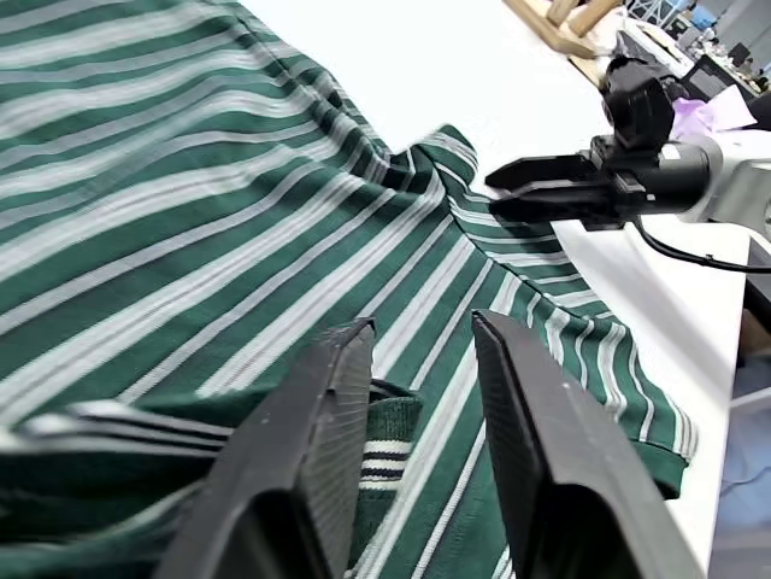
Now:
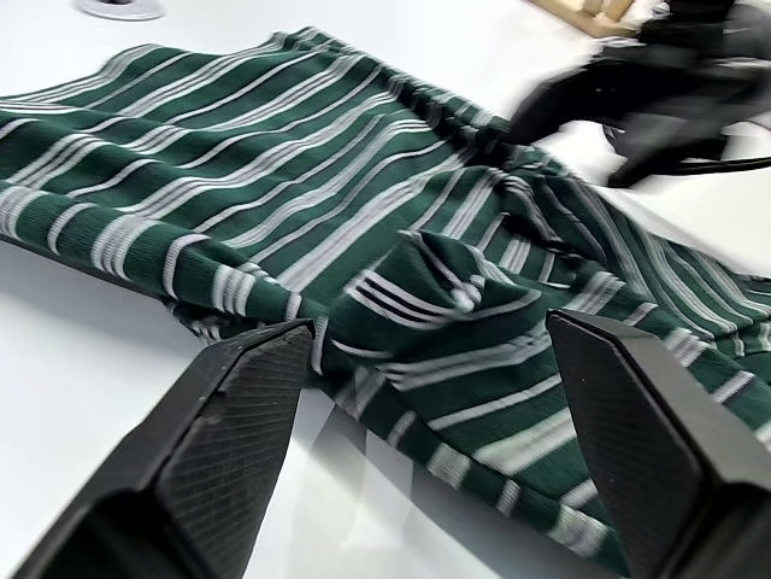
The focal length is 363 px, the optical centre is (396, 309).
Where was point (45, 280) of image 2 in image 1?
out of view
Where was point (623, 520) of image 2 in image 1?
on the gripper
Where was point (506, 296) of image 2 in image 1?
moved
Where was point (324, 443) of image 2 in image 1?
out of view
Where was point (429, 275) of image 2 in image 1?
moved
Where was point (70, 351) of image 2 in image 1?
out of view
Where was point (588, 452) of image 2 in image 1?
on the gripper
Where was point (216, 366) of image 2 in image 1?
on the gripper
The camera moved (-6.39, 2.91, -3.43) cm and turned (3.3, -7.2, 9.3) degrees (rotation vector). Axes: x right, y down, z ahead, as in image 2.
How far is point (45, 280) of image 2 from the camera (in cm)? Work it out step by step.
Match in image 1: out of view, so can't triangulate
Depth by eye ≈ 13.3 cm
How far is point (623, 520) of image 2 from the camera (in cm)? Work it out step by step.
Match in image 1: it moves with the camera, so can't triangulate
Depth by eye ≈ 6.5 cm
